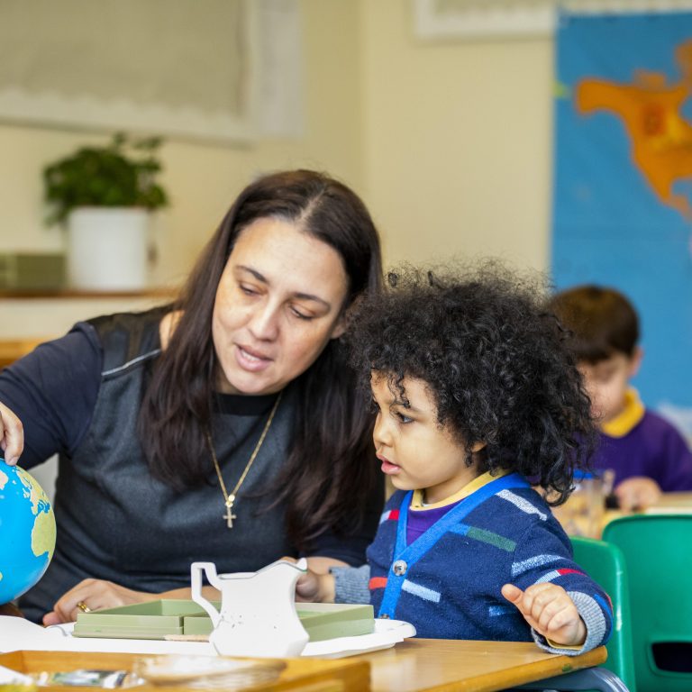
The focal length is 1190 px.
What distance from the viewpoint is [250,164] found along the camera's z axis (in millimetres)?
4812

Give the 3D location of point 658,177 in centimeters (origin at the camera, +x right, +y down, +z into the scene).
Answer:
(133, -72, 505)

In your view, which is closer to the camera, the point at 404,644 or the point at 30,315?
the point at 404,644

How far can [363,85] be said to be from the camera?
5516mm

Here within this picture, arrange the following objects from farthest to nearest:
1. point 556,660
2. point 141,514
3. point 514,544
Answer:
point 141,514
point 514,544
point 556,660

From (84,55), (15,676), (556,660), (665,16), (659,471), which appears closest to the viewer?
(15,676)

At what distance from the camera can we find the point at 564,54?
5.10 m

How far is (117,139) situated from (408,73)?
1915mm

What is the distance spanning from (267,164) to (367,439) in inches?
114

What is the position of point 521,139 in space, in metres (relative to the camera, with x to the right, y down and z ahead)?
(0.78, -0.92, 5.26)

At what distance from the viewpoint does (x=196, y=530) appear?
6.88 feet

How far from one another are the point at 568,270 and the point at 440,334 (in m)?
3.53

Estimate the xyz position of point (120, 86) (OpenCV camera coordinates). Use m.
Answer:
(-0.79, -0.91, 4.15)

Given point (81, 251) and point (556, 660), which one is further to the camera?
point (81, 251)

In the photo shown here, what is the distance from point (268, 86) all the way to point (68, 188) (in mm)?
1370

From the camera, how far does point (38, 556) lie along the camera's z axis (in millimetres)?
1577

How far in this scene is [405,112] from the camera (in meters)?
5.47

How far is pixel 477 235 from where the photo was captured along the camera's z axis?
533 cm

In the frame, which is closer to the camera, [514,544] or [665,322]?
[514,544]

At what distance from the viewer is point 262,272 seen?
204 cm

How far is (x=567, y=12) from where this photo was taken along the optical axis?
5066 mm

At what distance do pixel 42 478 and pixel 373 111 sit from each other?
3411 millimetres

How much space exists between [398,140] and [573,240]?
3.14 feet
